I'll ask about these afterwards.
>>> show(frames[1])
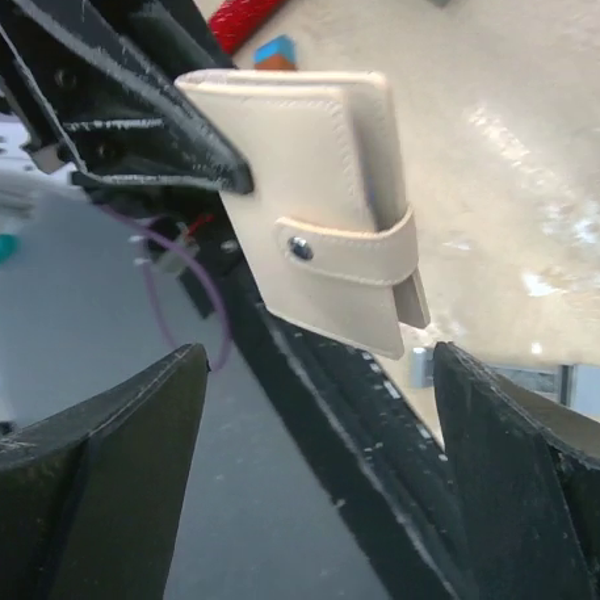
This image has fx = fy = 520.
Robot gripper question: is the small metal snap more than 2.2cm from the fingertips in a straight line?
yes
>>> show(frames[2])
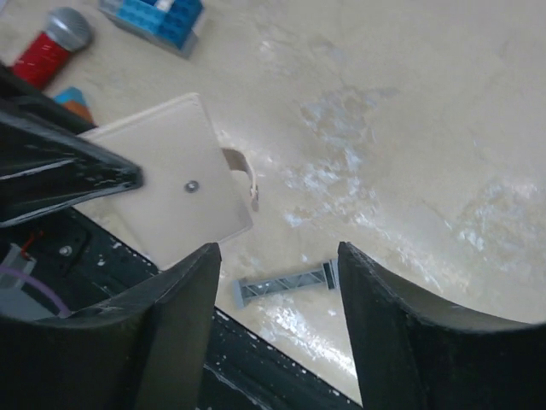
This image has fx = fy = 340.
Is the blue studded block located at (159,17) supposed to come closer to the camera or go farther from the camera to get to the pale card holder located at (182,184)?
closer
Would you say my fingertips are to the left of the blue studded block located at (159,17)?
no
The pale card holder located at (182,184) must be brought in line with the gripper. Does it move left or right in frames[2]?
right
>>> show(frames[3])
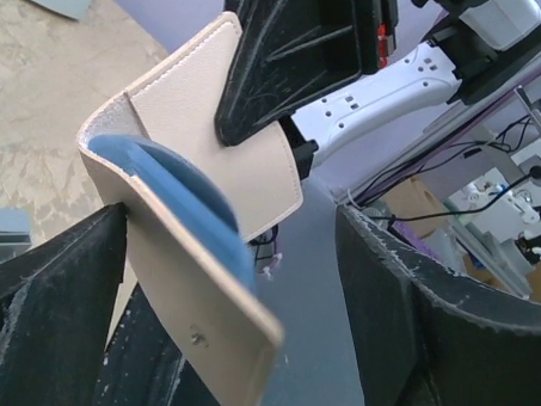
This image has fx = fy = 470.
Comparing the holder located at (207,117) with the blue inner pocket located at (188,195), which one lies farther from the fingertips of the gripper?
holder
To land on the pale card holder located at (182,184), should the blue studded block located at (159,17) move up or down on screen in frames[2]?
down
